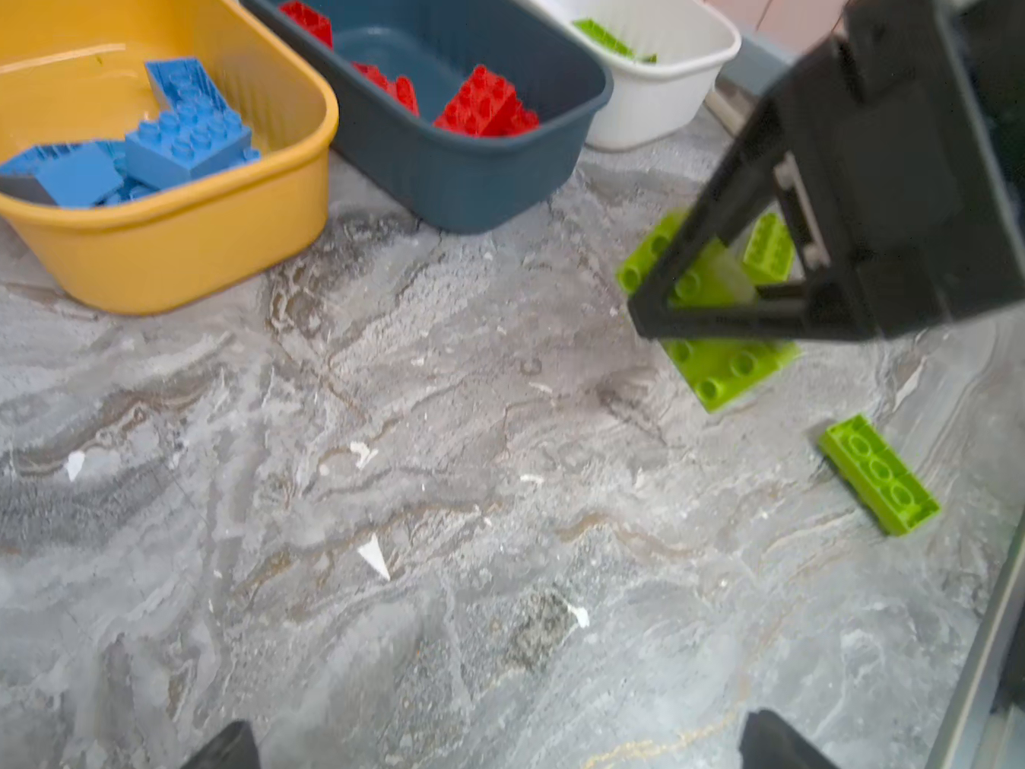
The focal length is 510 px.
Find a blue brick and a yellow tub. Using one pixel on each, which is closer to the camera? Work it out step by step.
Blue brick: pixel (177, 147), depth ≈ 25.0 cm
Yellow tub: pixel (10, 65), depth ≈ 31.7 cm
Depths: 25.0 < 31.7
Answer: blue brick
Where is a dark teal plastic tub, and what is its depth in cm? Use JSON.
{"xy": [426, 30], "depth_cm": 41.5}
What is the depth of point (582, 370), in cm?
29.6
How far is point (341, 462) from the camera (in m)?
0.241
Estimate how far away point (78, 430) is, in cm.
22.6
